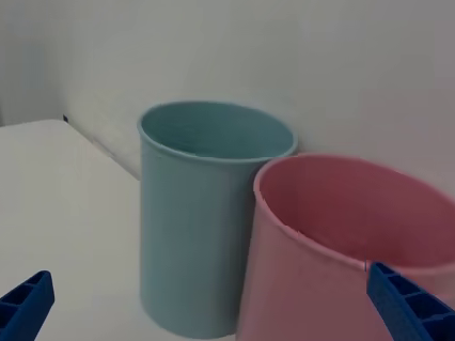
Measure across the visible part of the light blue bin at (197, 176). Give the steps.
Real span ≈ 26.5 cm
Edge pixels: (216, 103), (216, 337)
Span in the image = 337 - 103 = 234 px
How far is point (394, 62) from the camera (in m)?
0.370
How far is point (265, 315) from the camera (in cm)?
31.9
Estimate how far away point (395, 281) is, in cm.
13.8
